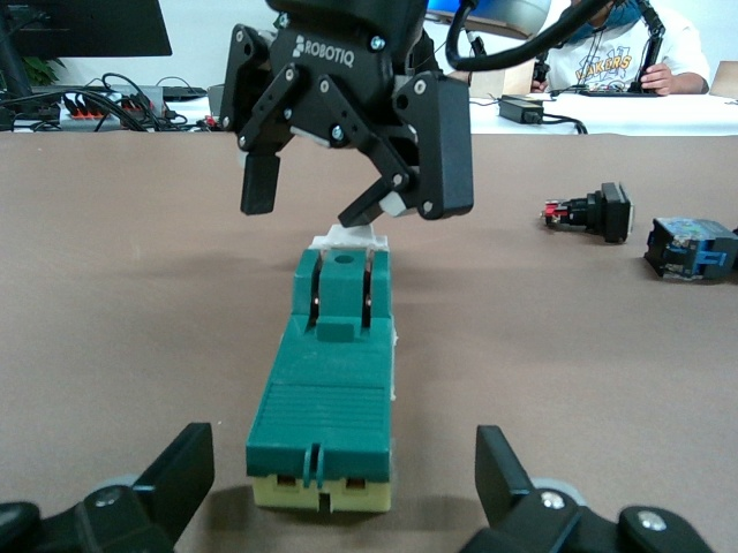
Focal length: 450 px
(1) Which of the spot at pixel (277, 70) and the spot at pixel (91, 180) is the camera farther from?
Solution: The spot at pixel (91, 180).
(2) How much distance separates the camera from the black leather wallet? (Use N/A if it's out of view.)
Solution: N/A
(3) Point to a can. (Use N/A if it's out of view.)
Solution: N/A
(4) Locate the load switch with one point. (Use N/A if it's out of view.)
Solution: (328, 391)
